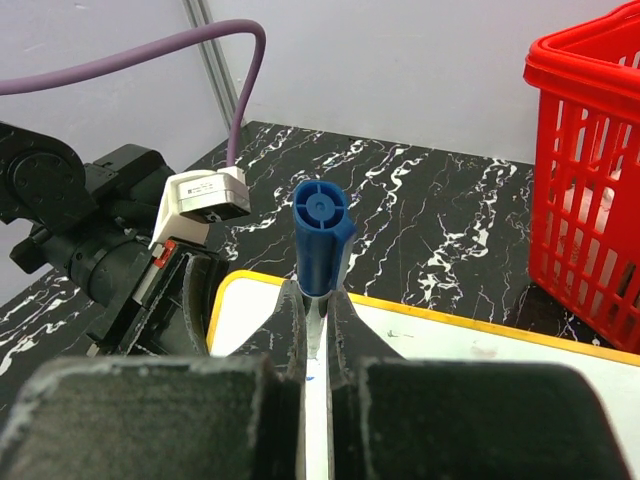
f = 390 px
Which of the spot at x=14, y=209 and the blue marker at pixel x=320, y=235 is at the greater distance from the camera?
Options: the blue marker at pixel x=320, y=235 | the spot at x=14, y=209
the spot at x=14, y=209
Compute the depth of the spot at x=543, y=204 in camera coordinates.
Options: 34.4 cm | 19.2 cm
34.4 cm
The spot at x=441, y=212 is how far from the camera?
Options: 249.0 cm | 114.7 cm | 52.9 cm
52.9 cm
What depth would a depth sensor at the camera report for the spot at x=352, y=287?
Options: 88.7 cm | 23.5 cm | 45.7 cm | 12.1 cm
45.7 cm
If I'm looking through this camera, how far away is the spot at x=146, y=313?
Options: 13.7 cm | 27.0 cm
27.0 cm
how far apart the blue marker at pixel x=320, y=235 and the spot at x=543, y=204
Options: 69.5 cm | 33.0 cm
33.0 cm
